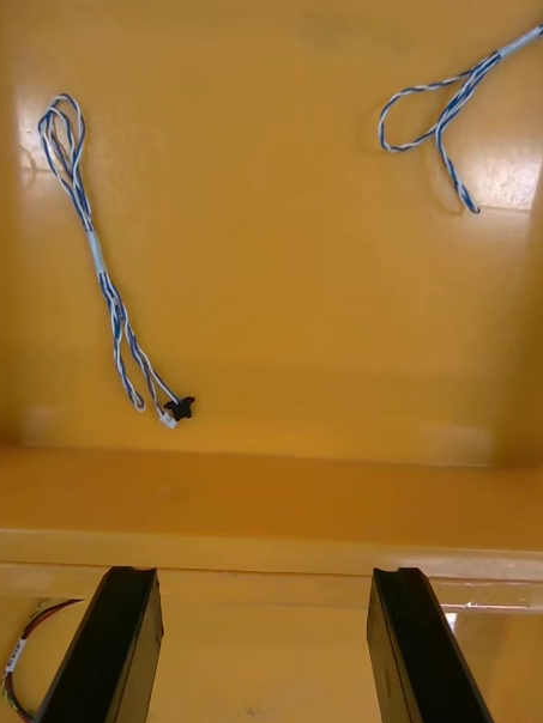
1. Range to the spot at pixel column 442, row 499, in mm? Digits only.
228
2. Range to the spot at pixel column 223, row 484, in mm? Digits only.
224
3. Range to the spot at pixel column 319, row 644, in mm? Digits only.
280
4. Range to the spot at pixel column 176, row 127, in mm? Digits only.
208
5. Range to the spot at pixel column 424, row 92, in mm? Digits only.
209
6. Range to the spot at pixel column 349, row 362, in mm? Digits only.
239
